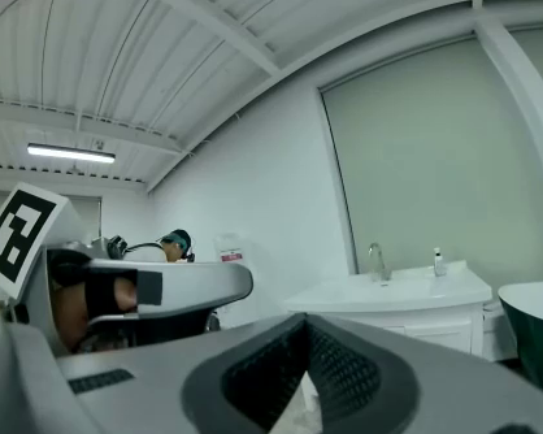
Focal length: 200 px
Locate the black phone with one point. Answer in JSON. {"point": null}
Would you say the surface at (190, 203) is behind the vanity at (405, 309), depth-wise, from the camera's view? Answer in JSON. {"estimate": true}
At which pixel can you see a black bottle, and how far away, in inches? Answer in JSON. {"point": null, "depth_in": null}
